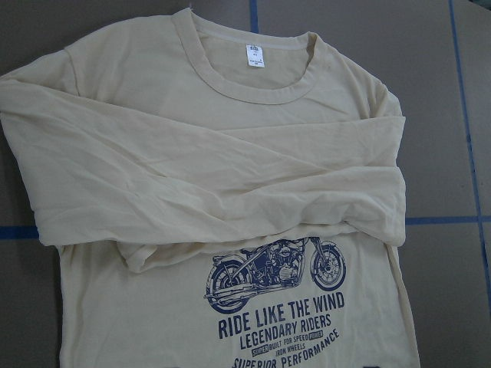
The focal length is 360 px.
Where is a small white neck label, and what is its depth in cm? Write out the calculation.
Location: (255, 51)
Endpoints: (253, 45), (256, 66)
Size in pixels = sqrt((256 - 253)^2 + (66 - 45)^2) = 21 px
True size ≈ 2.5 cm
Distance from the camera = focal length * true size / size in pixels = 360 * 2.5 / 21 = 42.9 cm
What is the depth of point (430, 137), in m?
0.538
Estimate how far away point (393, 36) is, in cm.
53.3
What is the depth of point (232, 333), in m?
0.341
